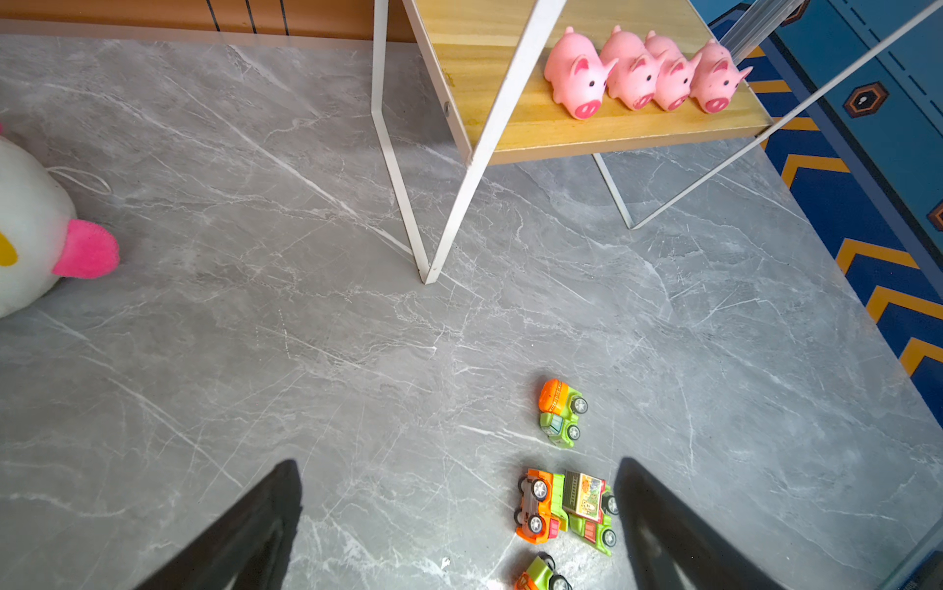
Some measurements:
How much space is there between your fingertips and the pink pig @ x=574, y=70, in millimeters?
Around 206 mm, I'd say.
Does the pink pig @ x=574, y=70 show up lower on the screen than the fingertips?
No.
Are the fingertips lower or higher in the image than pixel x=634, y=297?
In the image, the fingertips appear lower than pixel x=634, y=297.
